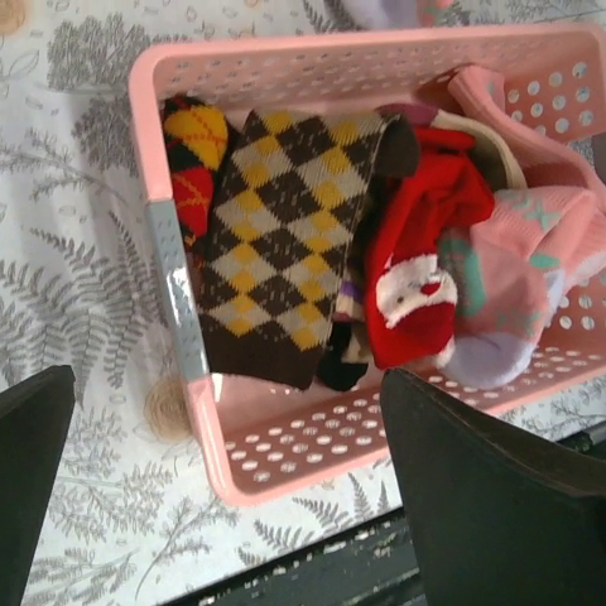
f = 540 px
(1) Counting items across the picture from one side, which side, left or right, should you count from for the pink sock seen at (x=551, y=163) to be counted before the red sock seen at (x=443, y=198)?
Solution: right
(2) Which direction, left or right, would a camera pan that heads away from the red sock seen at (x=443, y=198)?
Solution: left
